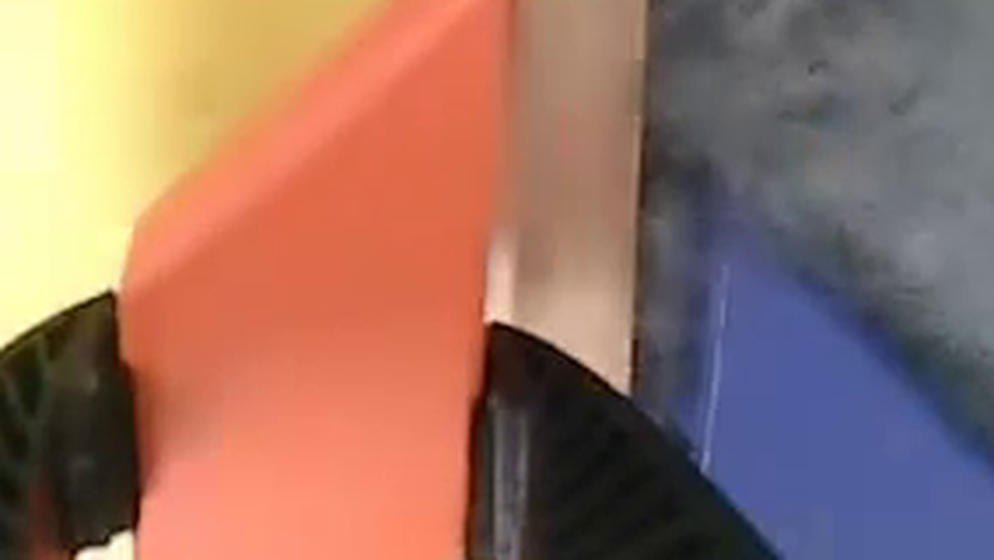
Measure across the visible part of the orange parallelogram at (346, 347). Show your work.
Physical span ≈ 2.7 cm
Opposite edges: (121, 332), (480, 357)
Span in pixels = √((480 − 121)² + (357 − 332)²) = 360 px
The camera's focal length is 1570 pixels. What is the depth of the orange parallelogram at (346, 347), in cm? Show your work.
Distance from the camera = focal length × physical span ÷ span in pixels = 1570 × 2.7 ÷ 360 = 11.8 cm
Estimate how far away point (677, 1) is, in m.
0.133
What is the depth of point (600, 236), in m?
0.134
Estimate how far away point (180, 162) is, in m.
0.132
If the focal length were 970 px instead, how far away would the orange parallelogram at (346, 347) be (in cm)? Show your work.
Distance from the camera = focal length × physical span ÷ span in pixels = 970 × 2.7 ÷ 360 = 7.3 cm
